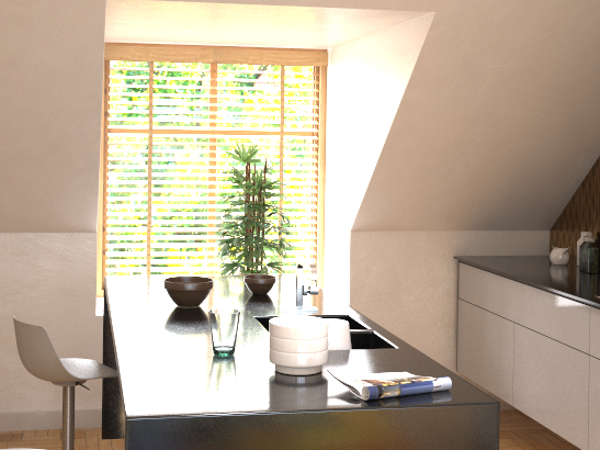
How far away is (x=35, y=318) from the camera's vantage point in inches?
211

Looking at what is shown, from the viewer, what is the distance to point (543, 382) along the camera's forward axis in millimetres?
4806

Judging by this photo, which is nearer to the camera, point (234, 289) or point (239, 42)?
point (234, 289)

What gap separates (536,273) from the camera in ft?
16.9

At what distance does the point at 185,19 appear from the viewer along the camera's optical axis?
4666 millimetres

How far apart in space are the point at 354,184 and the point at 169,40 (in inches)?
55.1

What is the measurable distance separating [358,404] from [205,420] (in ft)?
1.35

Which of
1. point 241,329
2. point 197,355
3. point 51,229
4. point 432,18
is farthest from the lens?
point 51,229

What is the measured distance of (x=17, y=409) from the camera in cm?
538

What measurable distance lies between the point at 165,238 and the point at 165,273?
266 mm

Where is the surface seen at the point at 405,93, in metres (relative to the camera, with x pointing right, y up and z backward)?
(0.52, 0.64, -4.74)

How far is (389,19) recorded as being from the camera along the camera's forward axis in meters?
4.59

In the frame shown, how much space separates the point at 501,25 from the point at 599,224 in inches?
60.0

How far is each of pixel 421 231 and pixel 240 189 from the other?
1.17 metres

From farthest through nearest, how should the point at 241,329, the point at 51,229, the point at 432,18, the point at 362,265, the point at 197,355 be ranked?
1. the point at 362,265
2. the point at 51,229
3. the point at 432,18
4. the point at 241,329
5. the point at 197,355

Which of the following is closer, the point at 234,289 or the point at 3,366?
the point at 234,289

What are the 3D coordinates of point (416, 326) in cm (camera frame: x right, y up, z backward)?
(69, -59, -585)

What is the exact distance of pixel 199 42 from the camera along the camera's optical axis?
19.1 feet

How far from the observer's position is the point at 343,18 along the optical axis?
15.0 ft

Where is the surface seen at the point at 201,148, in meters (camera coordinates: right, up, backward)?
(-0.63, 0.48, -6.14)

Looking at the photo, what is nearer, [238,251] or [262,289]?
[262,289]

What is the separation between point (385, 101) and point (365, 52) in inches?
18.4

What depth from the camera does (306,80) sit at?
617 cm
